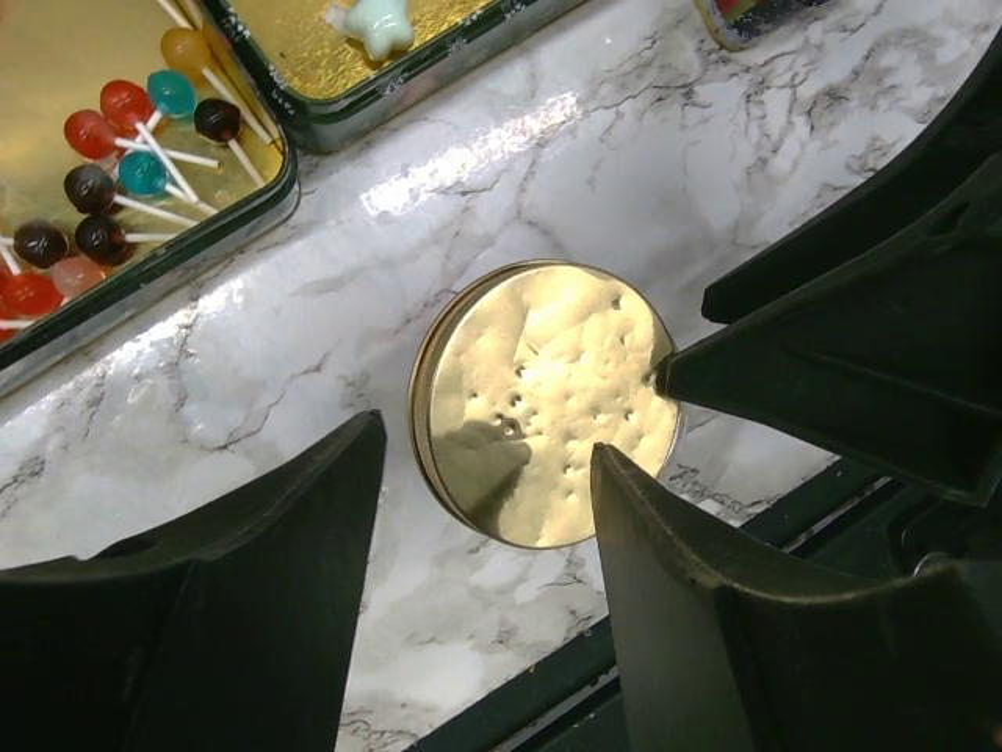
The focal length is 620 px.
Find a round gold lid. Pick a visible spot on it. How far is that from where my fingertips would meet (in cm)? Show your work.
Where the fingertips would meet: pixel (478, 461), depth ≈ 14.9 cm
Round gold lid: pixel (534, 368), depth ≈ 16.8 cm
Forward = object depth − fingertip depth = 16.8 − 14.9 = 1.9 cm
Right of the fingertips ≈ 1.4 cm
Down from the fingertips ≈ -2.3 cm
Straight-line distance = √(forward² + right² + down²) = √(1.9² + 1.4² + (-2.3)²) = 3.3 cm
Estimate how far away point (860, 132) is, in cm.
28.5
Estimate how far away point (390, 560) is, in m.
0.245
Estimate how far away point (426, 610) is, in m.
0.251
